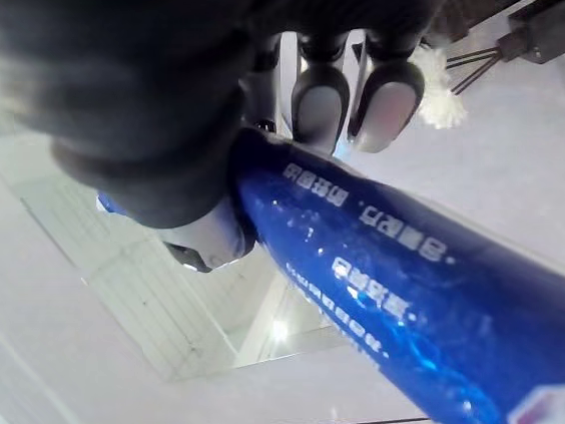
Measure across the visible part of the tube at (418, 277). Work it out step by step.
True span ≈ 3.7 cm
Endpoints: (375, 362), (449, 217)
Span in pixels = sqrt((449 - 375)^2 + (362 - 217)^2) = 163 px
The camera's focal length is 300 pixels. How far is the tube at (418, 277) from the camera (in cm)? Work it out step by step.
Distance = focal length * true span / span in pixels = 300 * 3.7 / 163 = 6.8 cm
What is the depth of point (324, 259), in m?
0.072
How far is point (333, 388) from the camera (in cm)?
63.3
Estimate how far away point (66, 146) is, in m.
0.062
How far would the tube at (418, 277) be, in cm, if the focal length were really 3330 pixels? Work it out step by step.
Distance = focal length * true span / span in pixels = 3330 * 3.7 / 163 = 75.6 cm
